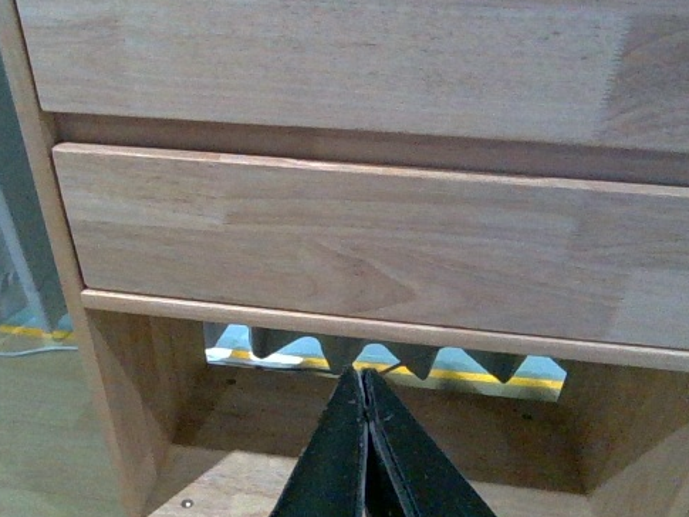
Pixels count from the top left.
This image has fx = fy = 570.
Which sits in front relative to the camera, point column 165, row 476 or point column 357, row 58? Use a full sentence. Between point column 165, row 476 and point column 357, row 58, the one that comes first in depth is point column 357, row 58.
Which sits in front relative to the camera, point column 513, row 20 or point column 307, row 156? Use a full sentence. Between point column 513, row 20 and point column 307, row 156, the one that comes first in depth is point column 513, row 20.
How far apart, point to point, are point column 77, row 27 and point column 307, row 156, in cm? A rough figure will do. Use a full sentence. The actual distance between point column 77, row 27 and point column 307, row 156 is close to 17 cm.
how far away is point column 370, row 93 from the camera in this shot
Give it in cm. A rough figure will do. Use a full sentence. From the look of it, point column 370, row 93 is 37 cm from the camera.
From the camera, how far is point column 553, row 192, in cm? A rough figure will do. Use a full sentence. Along the camera's viewing axis, point column 553, row 192 is 39 cm out.
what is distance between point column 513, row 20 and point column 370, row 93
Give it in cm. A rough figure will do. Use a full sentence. A straight line from point column 513, row 20 to point column 370, row 93 would be 9 cm long.
